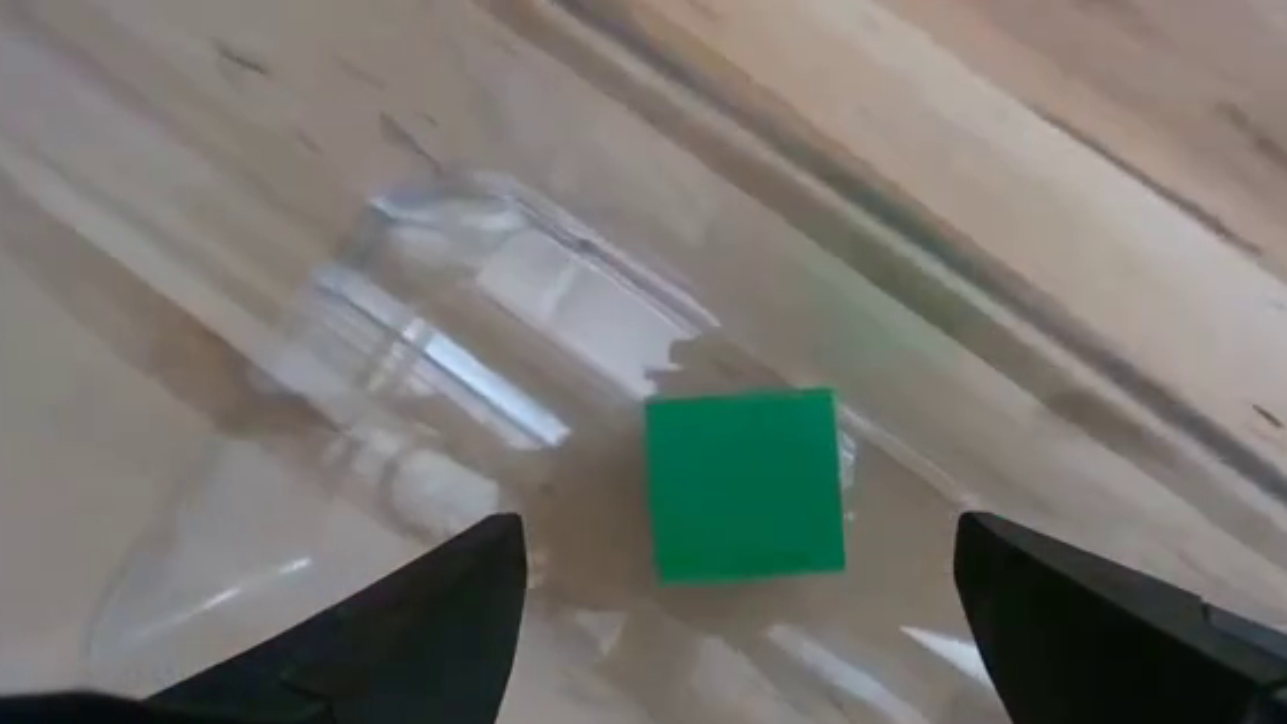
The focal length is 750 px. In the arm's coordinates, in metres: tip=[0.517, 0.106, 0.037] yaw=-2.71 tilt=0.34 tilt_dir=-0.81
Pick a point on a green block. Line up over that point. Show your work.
Green block: pixel (743, 449)
Spot straight below the gripper: (754, 519)
Error right in the image ≈ -0.002 m
Error up in the image ≈ 0.012 m
Image right, in the arm's axes = (cos(yaw), sin(yaw)) = (cos(-2.71), sin(-2.71)) = (-0.908, -0.418)
Image up, in the arm's axes = (-sin(yaw), cos(yaw)) = (0.418, -0.908)
Move = error right × image right + error up × image up = -0.002 × (-0.908, -0.418) + 0.012 × (0.418, -0.908) = (0.007, -0.010) m
Goal = tip + move = (0.517, 0.106) + (0.007, -0.010) = (0.524, 0.096) m
Length of the move = √(0.007² + (-0.010)²) = 0.012 m
Lined up before the move (within 0.02 m)? 0.012 < 0.02, so yes
